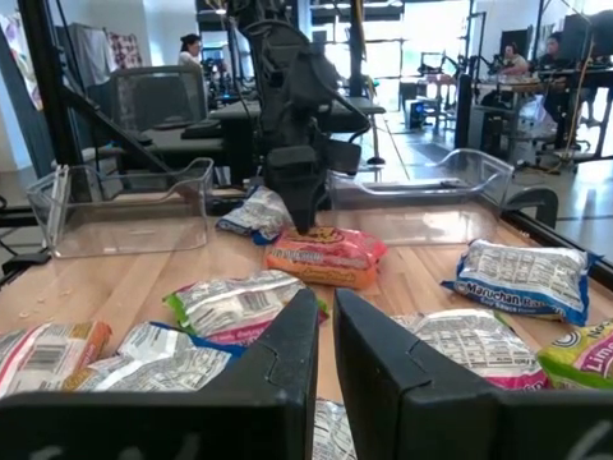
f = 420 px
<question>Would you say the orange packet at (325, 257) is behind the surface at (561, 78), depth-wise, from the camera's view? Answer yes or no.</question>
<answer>no</answer>
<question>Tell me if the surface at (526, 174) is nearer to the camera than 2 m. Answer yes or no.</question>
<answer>no</answer>
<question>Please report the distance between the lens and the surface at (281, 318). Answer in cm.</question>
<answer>About 8.4 cm.</answer>
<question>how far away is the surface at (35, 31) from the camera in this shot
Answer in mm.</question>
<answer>619 mm.</answer>
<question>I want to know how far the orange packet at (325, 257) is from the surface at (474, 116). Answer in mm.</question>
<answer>About 5065 mm, straight-line.</answer>
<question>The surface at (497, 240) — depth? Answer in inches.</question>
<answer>Roughly 24.1 in from the viewpoint.</answer>
